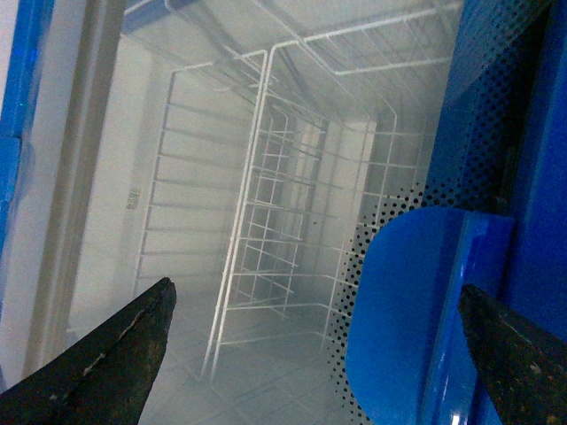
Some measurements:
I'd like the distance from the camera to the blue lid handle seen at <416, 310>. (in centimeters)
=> 10.9 centimeters
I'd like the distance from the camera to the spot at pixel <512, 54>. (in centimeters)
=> 12.4 centimeters
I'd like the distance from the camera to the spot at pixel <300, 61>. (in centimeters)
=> 39.6 centimeters
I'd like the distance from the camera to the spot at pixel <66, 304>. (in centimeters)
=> 25.2 centimeters
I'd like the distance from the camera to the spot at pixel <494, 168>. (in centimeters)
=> 12.1 centimeters
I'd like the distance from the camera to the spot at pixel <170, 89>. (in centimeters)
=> 54.1 centimeters
